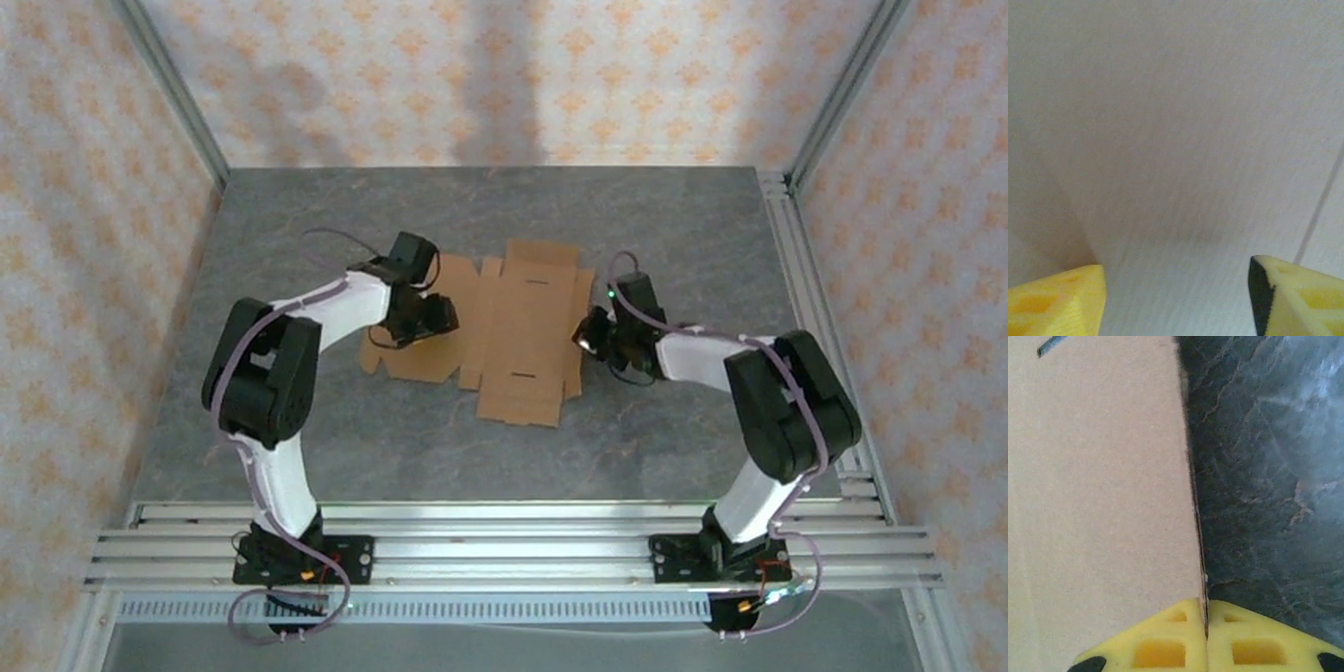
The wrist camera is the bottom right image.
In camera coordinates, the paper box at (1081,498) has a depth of 16.6 cm.
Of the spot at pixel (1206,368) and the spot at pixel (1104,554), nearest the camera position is the spot at pixel (1206,368).
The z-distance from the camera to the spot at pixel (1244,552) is 11.0 cm.
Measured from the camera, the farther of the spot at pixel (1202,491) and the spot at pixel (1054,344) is the spot at pixel (1054,344).
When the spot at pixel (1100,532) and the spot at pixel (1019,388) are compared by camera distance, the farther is the spot at pixel (1019,388).
